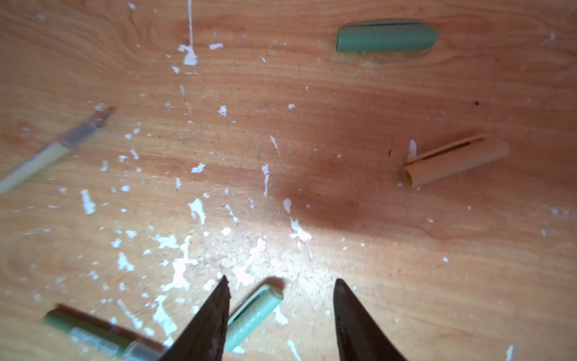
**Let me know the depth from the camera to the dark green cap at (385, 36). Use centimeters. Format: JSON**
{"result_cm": 12.5}

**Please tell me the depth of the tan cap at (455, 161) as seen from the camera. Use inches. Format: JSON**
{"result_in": 5.0}

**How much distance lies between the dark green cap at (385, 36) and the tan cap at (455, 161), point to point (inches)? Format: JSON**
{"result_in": 3.3}

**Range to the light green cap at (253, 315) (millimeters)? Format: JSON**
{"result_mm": 150}

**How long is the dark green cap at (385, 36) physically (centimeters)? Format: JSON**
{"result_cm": 5.9}

